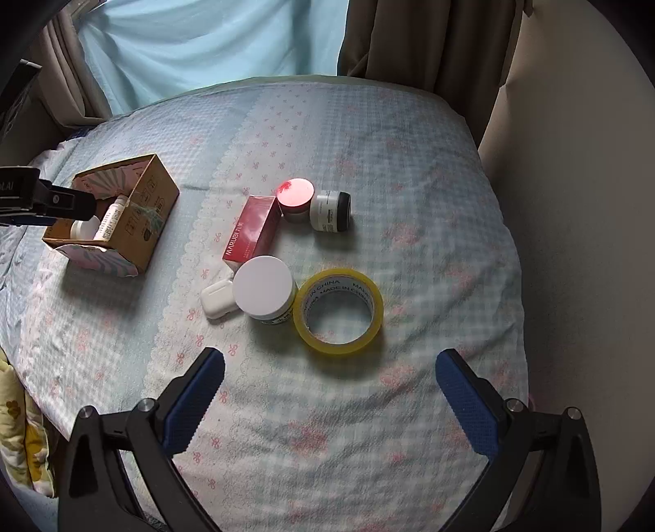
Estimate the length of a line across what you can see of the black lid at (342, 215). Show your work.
True size ≈ 5.2 cm
Endpoints: (342, 231), (344, 192)
Size in the image = sqrt((344 - 342)^2 + (231 - 192)^2) = 39 px
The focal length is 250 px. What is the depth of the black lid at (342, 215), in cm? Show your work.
Depth = focal length * true size / size in the image = 250 * 5.2 / 39 = 33.3 cm
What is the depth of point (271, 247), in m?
0.342
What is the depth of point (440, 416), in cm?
24.8
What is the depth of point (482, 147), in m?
0.633
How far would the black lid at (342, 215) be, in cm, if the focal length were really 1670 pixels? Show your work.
Depth = focal length * true size / size in the image = 1670 * 5.2 / 39 = 222.7 cm
